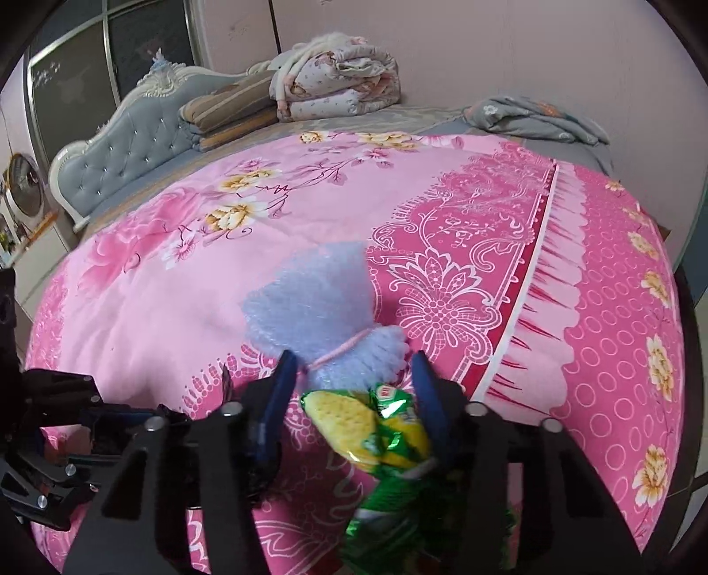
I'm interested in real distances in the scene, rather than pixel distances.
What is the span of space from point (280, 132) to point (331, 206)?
43.70 inches

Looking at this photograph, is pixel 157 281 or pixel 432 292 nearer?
pixel 432 292

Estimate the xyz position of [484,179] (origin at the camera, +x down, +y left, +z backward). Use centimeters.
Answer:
(-13.1, -15.7, -28.5)

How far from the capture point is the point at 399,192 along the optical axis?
28.1 cm

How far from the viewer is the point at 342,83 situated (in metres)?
1.040

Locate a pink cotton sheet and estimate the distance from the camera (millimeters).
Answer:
[186, 319], 183 millimeters

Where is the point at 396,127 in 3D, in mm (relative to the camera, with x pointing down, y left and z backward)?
(-548, -140, -814)

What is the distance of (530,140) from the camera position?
616 mm

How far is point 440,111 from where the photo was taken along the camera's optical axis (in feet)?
3.557

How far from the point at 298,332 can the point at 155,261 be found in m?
0.266

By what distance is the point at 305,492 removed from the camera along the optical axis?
0.093 m

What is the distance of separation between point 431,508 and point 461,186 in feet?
0.977

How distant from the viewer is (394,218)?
0.241m

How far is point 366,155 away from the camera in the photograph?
39.4 cm

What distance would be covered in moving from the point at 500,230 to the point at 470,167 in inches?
6.42

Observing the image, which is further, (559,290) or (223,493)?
(559,290)

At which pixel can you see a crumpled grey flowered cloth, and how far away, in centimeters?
[536,117], 61.6 centimeters

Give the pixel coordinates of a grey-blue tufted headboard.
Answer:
(133, 128)

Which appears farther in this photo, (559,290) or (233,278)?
(233,278)

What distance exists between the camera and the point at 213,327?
173 millimetres

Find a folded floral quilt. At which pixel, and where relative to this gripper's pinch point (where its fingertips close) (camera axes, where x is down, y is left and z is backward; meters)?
(341, 84), offset (-1.008, 0.069, -0.911)
